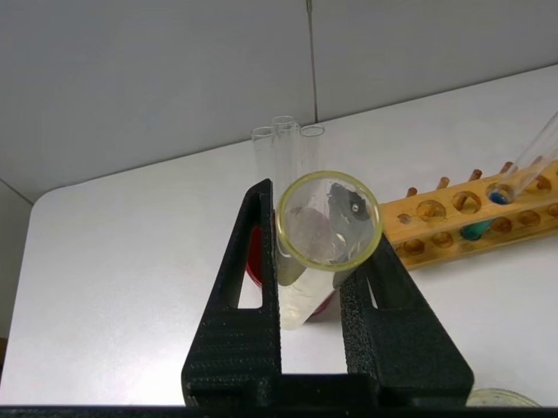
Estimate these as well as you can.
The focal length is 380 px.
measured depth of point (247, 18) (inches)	14.1
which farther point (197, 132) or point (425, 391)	point (197, 132)
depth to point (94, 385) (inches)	14.2
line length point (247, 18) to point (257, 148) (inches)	6.2
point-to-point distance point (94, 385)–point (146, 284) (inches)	4.2
